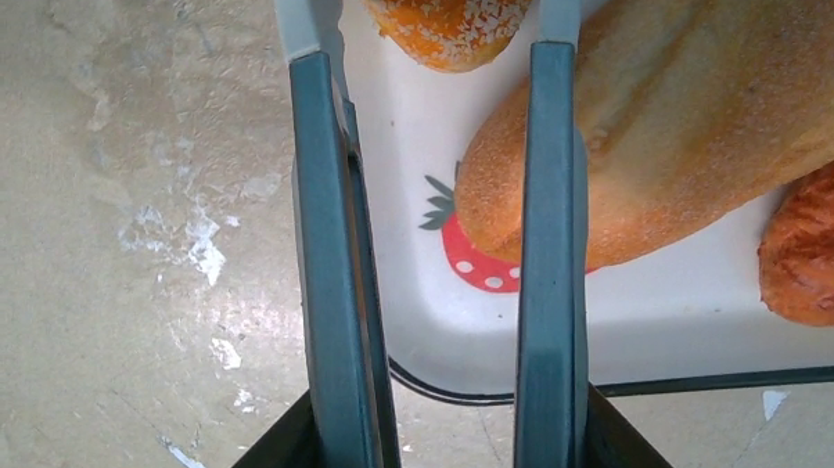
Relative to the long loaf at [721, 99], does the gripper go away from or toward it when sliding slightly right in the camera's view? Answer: Toward
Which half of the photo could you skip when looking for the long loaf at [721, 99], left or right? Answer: Left
